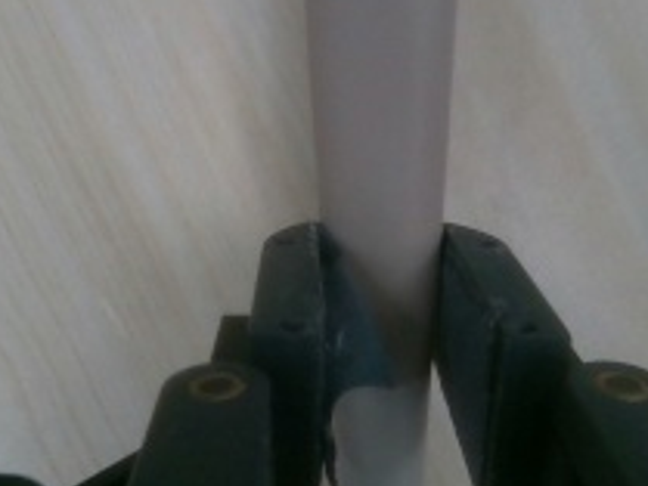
1. Which one is more in the foreground, point x=420, y=441 or point x=218, y=394?
Point x=218, y=394.
2. Which one is more in the foreground, point x=296, y=379 or point x=119, y=88?
Point x=296, y=379.
3. Which one is more in the foreground, point x=435, y=236 or point x=141, y=202?
Point x=435, y=236.
4. Checking: how far is point x=407, y=91 from my camera right now?
3.5 in.
